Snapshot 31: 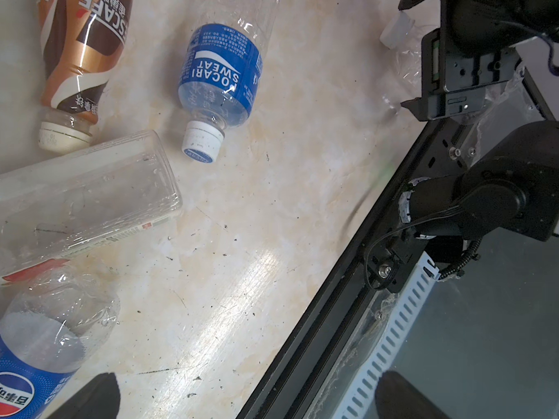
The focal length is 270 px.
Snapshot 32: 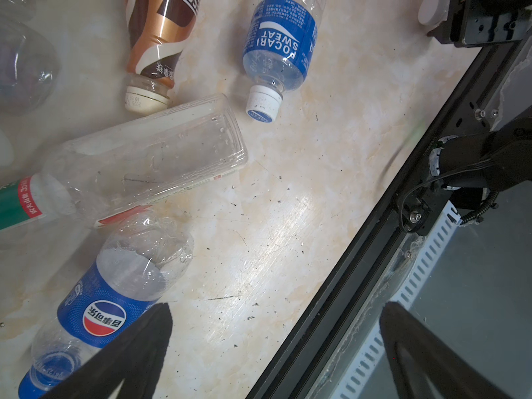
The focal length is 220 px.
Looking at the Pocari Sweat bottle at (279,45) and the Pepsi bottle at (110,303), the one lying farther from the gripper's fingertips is the Pocari Sweat bottle.
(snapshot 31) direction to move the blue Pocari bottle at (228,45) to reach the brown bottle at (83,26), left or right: left
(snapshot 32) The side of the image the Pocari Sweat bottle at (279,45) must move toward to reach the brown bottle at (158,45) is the left.
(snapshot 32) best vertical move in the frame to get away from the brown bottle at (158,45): down
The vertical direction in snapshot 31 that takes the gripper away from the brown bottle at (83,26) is down.
